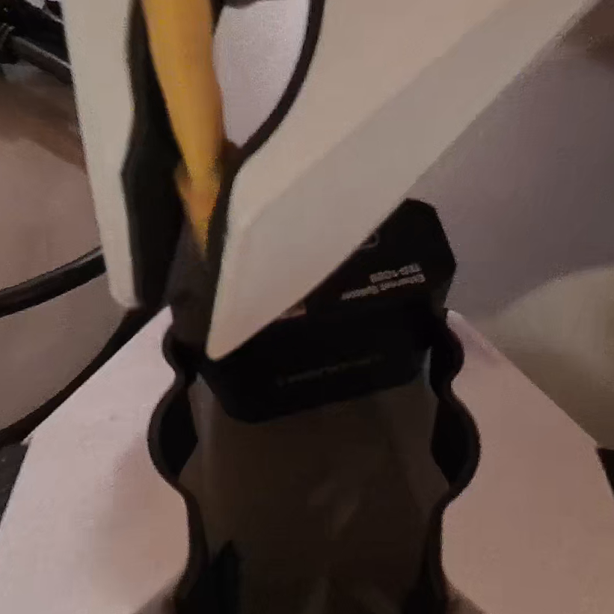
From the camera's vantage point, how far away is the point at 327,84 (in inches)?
2.39

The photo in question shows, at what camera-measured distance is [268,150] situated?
6.4 cm

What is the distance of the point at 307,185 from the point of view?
6.5 centimetres

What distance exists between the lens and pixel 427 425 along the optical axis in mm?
148

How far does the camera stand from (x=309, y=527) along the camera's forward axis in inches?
5.45

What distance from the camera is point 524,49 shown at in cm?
5.9

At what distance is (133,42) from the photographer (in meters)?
0.066
